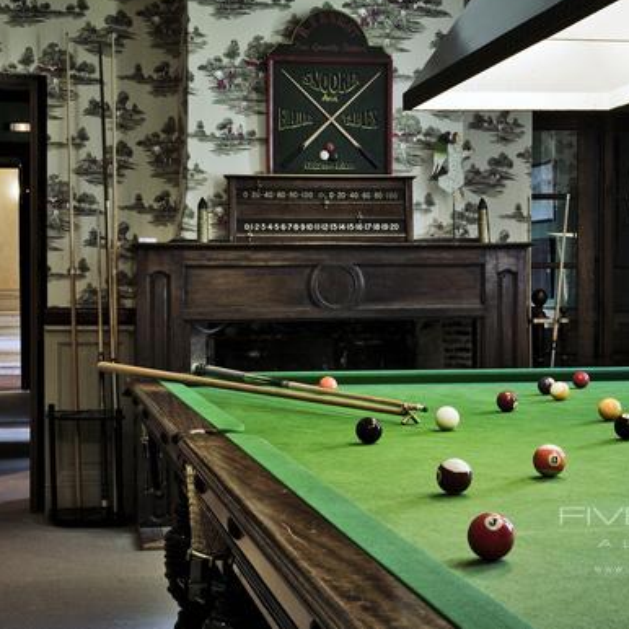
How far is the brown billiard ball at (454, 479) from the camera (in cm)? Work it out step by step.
Endpoints: (454, 457), (454, 496)
Actual size ~ 6.0 cm
Apparent size = 496 - 457 = 39 px
Focal length ~ 1120 px
Distance from the camera = focal length * actual size / apparent size = 1120 * 6.0 / 39 = 172.3 cm
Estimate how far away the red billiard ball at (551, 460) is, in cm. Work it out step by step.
Endpoints: (532, 460), (566, 460)
Actual size ~ 5.9 cm
Apparent size = 566 - 532 = 34 px
Distance from the camera = focal length * actual size / apparent size = 1120 * 5.9 / 34 = 194.4 cm
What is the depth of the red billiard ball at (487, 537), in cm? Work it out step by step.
Endpoints: (490, 512), (490, 562)
Actual size ~ 5.9 cm
Apparent size = 562 - 512 = 50 px
Distance from the camera = focal length * actual size / apparent size = 1120 * 5.9 / 50 = 132.2 cm
